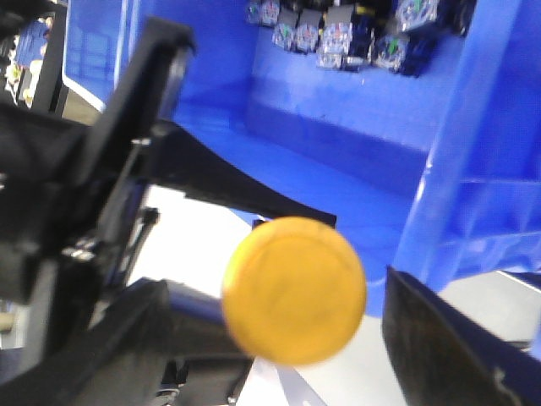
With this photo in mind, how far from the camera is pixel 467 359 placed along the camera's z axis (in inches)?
2.86

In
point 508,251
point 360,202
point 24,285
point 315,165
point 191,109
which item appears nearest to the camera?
point 24,285

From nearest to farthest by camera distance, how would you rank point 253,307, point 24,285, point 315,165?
point 253,307
point 24,285
point 315,165

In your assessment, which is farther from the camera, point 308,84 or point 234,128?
point 234,128

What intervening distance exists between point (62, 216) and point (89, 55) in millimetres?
775

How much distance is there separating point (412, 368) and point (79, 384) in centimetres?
7.1

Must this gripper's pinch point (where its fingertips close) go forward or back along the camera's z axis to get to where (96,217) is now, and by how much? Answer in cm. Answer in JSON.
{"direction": "forward", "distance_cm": 3.0}

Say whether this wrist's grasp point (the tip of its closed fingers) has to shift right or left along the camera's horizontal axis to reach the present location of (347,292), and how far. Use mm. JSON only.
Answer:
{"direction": "right", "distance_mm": 17}

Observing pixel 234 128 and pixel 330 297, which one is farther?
pixel 234 128

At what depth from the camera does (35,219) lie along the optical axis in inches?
4.77

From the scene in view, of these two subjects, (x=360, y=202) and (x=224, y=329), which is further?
(x=360, y=202)

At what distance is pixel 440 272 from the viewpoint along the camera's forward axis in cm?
17.8

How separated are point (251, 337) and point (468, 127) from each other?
105 millimetres

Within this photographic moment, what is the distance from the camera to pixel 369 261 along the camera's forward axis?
0.20 m

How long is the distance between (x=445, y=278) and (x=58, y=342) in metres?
0.15

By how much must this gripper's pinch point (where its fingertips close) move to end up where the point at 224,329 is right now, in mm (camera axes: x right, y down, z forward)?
(-18, 16, 31)

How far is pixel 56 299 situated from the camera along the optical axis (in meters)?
0.13

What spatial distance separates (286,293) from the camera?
4.16 inches

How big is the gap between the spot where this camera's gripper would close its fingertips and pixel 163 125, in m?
0.07

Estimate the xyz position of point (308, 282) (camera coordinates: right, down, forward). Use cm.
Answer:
(1.0, 2.3, 10.6)

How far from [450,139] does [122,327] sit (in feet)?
0.41

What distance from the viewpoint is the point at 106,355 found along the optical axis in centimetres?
7.8

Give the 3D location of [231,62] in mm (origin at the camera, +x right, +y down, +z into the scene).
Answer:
(-47, -169, 538)

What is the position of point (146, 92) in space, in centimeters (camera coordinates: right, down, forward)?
(-4.7, -3.9, 16.1)

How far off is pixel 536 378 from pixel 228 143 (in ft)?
1.44

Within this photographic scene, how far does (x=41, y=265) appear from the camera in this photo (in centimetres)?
12.9

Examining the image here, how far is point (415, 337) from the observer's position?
0.09 m
